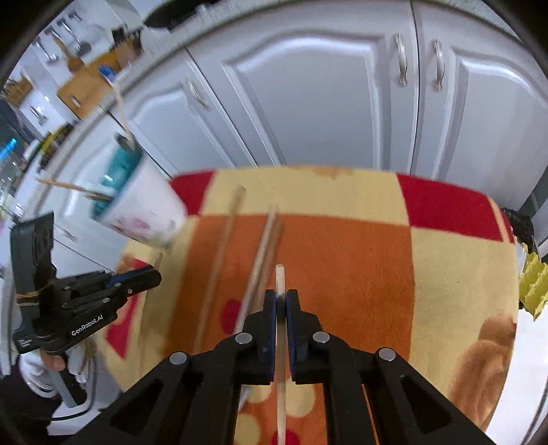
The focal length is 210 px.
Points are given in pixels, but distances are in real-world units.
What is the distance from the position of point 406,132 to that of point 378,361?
47.3 centimetres

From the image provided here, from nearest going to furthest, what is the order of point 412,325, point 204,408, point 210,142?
point 204,408, point 412,325, point 210,142

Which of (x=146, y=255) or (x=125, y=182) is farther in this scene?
(x=146, y=255)

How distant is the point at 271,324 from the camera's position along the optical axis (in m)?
0.088

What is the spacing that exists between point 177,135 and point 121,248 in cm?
46.8

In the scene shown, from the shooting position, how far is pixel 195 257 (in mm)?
254

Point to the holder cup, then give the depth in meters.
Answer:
(144, 209), 0.225 meters

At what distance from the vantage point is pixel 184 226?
0.291 metres

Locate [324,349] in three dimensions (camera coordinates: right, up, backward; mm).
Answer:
(19, -41, -73)

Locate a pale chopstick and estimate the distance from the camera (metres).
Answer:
(280,277), 0.129 metres

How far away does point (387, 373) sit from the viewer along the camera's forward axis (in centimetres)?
5.6

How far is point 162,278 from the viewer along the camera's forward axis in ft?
0.853

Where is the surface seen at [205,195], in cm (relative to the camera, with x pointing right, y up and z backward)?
(-10.8, 7.3, -30.4)

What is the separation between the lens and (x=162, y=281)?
0.844ft

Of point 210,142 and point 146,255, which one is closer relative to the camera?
point 146,255

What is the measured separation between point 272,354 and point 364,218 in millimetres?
169

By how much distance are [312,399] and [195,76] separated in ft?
1.966

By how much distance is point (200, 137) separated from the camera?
554 mm

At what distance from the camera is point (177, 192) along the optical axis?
1.118ft
